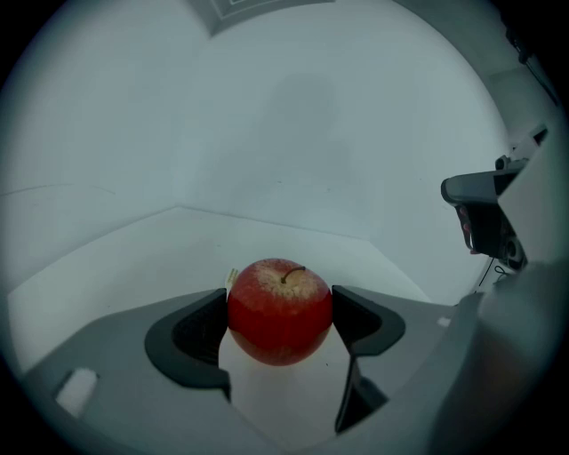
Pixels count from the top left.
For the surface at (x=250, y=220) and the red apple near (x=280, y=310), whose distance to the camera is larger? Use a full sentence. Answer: Checking the surface at (x=250, y=220) against the red apple near (x=280, y=310), the farther from the camera turns out to be the surface at (x=250, y=220).
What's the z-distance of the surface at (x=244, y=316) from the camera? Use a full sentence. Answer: The depth of the surface at (x=244, y=316) is 58 mm.
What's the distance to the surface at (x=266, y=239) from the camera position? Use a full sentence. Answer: Along the camera's viewing axis, the surface at (x=266, y=239) is 363 mm out.
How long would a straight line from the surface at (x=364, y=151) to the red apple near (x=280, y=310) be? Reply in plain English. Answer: Straight-line distance, the surface at (x=364, y=151) to the red apple near (x=280, y=310): 551 mm.
